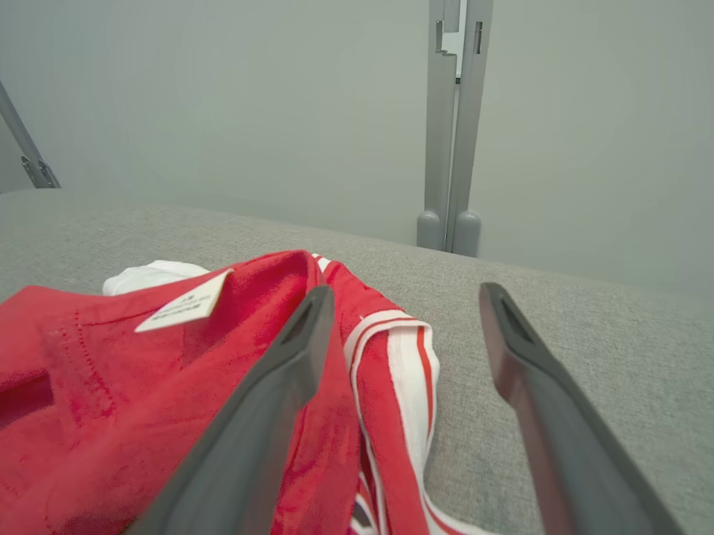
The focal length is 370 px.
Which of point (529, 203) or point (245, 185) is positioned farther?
point (245, 185)

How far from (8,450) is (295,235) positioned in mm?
228

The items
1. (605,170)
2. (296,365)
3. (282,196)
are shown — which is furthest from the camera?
(282,196)

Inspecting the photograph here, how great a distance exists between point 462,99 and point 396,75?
0.315 feet

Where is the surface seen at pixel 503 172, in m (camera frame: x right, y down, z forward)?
(0.215, -0.138, 0.517)

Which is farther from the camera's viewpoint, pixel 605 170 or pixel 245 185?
pixel 245 185

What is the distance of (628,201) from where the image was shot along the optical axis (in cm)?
46.5

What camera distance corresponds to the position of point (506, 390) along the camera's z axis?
0.083 m

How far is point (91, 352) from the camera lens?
0.166m

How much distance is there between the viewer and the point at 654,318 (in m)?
0.229

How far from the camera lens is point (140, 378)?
6.26 inches

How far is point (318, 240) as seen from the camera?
33.2cm

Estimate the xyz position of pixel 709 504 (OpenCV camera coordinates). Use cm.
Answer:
(14.7, 10.0, 13.4)

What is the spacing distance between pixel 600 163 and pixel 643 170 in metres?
0.053

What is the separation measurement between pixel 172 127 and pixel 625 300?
760 mm

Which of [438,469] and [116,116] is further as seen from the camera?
[116,116]

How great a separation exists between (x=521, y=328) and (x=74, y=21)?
2.957 ft

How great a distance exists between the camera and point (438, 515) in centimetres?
14.1

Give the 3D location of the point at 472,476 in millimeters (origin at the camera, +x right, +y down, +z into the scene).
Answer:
(50, 91, 154)

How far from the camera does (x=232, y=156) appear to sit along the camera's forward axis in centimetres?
69.1

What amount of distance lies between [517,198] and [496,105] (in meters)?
0.138

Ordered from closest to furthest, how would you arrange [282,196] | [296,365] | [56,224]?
[296,365], [56,224], [282,196]

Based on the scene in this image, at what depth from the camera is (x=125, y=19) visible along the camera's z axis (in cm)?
61.6
